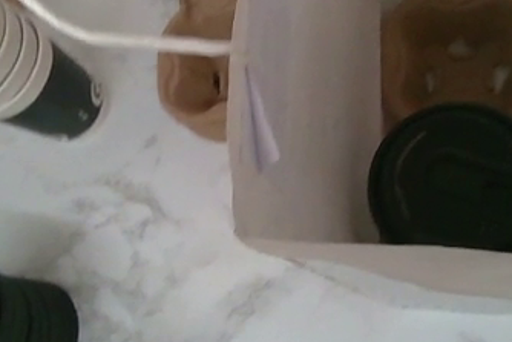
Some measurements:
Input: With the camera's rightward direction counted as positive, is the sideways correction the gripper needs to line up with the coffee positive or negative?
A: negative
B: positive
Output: B
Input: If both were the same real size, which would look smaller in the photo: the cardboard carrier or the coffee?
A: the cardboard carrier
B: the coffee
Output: A
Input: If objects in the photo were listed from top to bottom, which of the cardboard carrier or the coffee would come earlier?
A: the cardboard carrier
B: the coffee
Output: A
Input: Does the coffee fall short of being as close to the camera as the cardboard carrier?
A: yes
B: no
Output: B
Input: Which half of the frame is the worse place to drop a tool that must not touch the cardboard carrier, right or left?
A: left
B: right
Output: B
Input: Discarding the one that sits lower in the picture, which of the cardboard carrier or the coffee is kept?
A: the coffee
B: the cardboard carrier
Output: B
